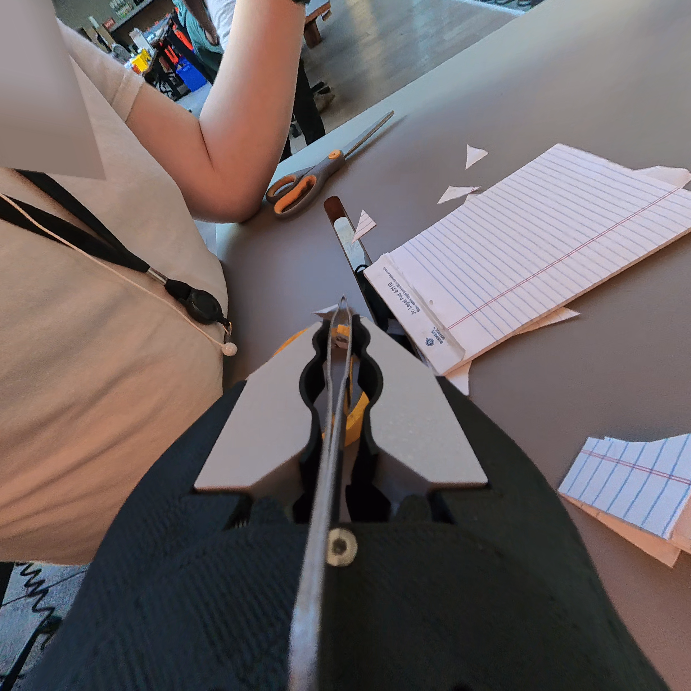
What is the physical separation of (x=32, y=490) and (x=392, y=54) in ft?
13.53

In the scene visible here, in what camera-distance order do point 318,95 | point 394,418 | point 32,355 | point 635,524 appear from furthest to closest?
1. point 318,95
2. point 32,355
3. point 635,524
4. point 394,418

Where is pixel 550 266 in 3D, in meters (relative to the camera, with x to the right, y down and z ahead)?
(0.146, -0.056, 0.206)

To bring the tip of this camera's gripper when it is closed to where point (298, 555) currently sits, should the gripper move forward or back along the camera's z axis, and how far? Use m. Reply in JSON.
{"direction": "back", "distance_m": 0.104}

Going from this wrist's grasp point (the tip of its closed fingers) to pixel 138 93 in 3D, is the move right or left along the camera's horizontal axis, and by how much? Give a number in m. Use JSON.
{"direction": "left", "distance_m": 0.213}

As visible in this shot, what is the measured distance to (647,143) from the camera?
0.23 meters

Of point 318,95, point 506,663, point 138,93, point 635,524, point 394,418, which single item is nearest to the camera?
point 506,663

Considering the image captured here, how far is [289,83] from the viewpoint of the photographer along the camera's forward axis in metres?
0.32

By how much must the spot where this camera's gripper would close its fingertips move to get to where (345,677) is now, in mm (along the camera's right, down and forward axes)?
(2, 56, -116)

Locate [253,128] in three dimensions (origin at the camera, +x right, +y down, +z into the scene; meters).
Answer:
(-0.105, -0.246, 0.328)

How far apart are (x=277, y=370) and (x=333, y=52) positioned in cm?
502.4

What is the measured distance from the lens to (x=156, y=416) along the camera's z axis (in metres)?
0.22

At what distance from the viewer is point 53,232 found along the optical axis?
0.18 metres

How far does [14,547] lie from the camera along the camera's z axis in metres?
0.20

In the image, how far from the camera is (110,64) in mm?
283

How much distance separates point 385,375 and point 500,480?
1.69 inches

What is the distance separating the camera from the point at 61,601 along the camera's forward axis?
3.285 feet

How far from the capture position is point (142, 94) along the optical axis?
30.3 cm

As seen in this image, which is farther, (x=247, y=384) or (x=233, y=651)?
(x=247, y=384)

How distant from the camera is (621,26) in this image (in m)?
0.30

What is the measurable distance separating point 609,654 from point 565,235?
0.804 feet

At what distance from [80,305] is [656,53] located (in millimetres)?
530

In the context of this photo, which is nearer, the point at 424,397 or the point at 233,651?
the point at 233,651

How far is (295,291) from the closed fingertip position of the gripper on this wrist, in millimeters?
162

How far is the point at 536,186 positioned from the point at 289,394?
28.1 centimetres

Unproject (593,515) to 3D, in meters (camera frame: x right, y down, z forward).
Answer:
(0.123, 0.085, 0.144)

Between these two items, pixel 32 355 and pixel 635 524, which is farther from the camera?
pixel 32 355
